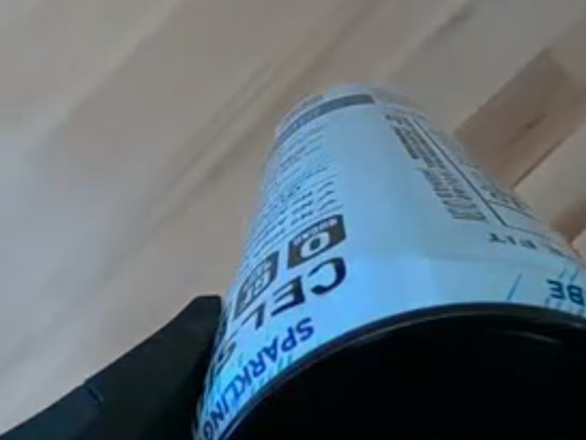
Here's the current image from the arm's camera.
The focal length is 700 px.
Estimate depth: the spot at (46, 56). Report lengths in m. 0.328
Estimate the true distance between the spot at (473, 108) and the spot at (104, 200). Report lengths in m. 0.186
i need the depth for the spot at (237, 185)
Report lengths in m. 0.344
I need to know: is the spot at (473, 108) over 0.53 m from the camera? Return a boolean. False
